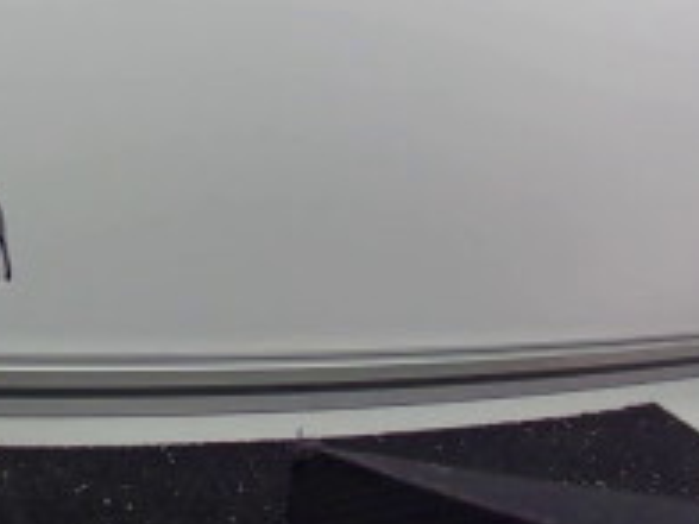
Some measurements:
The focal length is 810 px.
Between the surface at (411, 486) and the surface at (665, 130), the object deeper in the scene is the surface at (665, 130).
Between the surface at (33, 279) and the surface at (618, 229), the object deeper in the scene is the surface at (618, 229).
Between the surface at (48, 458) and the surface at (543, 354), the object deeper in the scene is the surface at (543, 354).
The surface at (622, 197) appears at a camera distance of 83 cm.
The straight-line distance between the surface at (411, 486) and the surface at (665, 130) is 85 cm.
